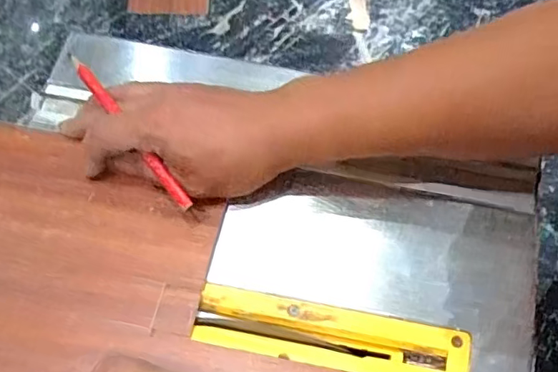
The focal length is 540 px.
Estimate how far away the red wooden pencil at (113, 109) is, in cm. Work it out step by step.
Opposite edges: (72, 58), (189, 209)
True span across the view ≈ 13.2 cm
Span in the image = √((189 - 72)² + (209 - 58)²) = 191 px
Depth = focal length × true span / span in the image = 540 × 13.2 / 191 = 37.3 cm
